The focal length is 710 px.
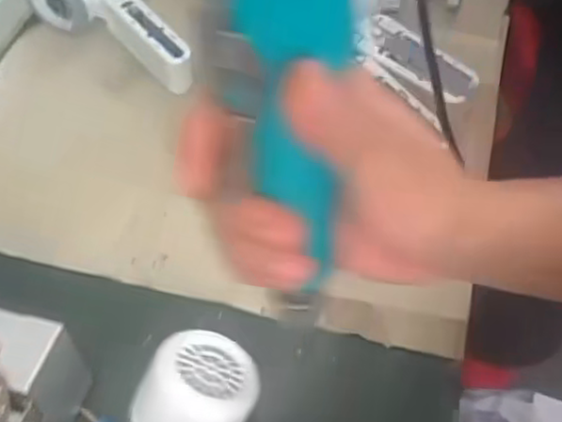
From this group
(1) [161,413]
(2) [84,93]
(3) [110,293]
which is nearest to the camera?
(1) [161,413]

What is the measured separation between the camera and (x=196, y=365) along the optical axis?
378 millimetres

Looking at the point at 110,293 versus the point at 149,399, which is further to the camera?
the point at 110,293

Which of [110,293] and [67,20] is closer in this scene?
[110,293]

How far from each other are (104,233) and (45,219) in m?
0.045

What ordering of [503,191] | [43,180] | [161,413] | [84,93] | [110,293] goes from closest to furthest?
1. [503,191]
2. [161,413]
3. [110,293]
4. [43,180]
5. [84,93]

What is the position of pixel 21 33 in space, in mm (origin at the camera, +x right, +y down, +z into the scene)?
(-222, -153, 617)

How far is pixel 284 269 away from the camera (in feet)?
0.866

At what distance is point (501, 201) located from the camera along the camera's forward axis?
0.304 meters

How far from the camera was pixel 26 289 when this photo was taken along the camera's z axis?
482 millimetres

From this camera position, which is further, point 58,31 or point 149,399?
point 58,31

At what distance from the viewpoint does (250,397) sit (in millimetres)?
374

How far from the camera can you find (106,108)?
1.906 ft

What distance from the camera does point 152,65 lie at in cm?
58.1

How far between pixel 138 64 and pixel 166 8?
0.402 ft

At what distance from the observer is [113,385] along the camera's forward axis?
446 mm

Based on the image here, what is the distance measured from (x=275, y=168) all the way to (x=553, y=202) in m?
0.158

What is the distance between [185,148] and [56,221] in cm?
29.2

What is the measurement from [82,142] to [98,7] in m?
0.122

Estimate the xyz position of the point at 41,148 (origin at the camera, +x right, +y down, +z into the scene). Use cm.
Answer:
(-18.0, -4.8, 54.6)

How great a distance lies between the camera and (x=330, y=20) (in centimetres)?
20.9

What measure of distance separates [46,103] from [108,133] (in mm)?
58

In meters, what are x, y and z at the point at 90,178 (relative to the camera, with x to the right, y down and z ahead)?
(-0.139, -0.024, 0.530)
